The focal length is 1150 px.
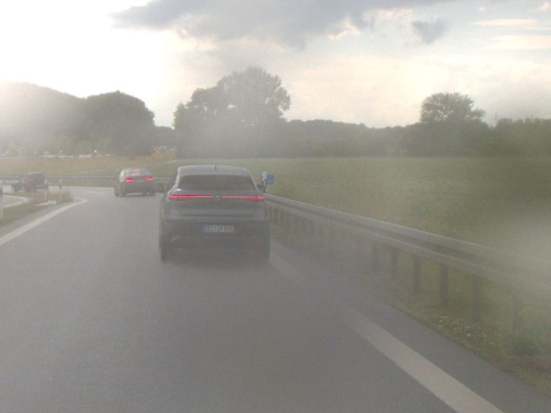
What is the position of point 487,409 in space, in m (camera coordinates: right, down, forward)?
(1.33, 1.21, 7.41)

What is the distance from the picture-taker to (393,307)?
12904mm

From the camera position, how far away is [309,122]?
4001 cm

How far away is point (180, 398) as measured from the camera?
25.0 ft

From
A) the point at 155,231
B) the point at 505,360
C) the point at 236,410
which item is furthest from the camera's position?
the point at 155,231

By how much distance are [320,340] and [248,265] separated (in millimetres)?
7230

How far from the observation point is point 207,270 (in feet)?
56.5

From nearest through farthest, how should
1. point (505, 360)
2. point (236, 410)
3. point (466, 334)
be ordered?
point (236, 410)
point (505, 360)
point (466, 334)

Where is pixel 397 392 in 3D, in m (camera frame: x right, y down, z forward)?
(0.82, 1.20, 7.90)

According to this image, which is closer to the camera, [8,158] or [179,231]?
[179,231]

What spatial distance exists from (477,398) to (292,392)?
1229mm

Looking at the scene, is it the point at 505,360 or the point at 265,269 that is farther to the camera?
the point at 265,269

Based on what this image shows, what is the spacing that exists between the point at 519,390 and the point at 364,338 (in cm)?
263

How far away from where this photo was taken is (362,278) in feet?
51.9

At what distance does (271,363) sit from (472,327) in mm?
3048

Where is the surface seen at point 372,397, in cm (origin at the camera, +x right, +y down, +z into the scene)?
(65, 122, 782)

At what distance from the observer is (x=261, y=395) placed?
25.5 feet

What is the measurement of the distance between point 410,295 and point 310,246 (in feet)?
23.2

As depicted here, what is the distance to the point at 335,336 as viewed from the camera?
1039 centimetres

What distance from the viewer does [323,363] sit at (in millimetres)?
8968

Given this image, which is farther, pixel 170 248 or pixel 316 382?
pixel 170 248

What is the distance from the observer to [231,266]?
1733cm

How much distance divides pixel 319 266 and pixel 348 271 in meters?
0.45
